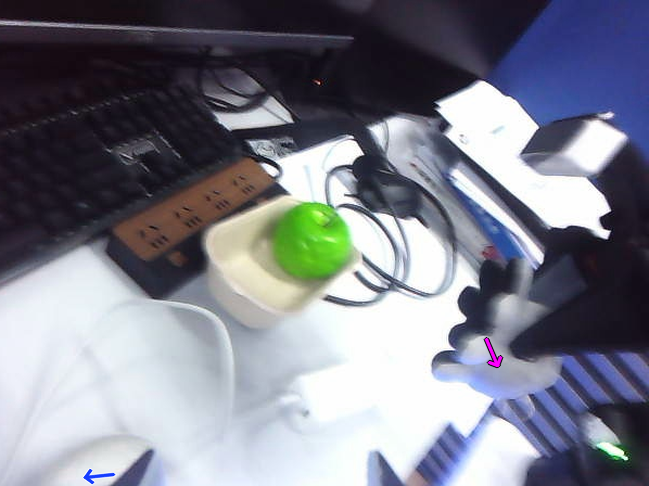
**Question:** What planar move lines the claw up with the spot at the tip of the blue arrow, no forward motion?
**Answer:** 12.5 centimeters to the left, then 17.3 centimeters down

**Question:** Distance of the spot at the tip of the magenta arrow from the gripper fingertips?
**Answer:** 22.5 centimeters

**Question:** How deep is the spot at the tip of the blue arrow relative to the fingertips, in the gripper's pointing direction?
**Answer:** 12.7 centimeters

